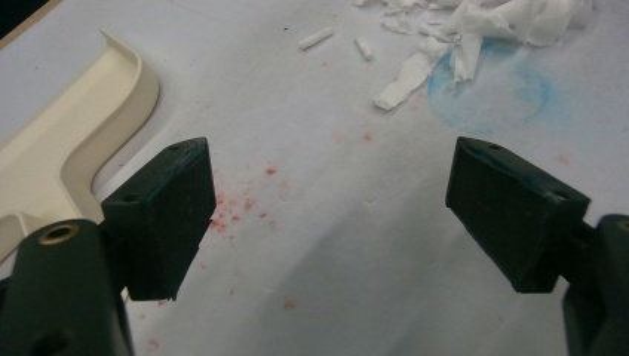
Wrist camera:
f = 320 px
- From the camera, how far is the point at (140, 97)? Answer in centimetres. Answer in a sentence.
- The depth is 18.0 cm.
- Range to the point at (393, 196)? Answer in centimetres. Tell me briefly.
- Approximately 12.4 cm.
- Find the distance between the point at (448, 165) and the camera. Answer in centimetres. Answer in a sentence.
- That's 12.4 cm.
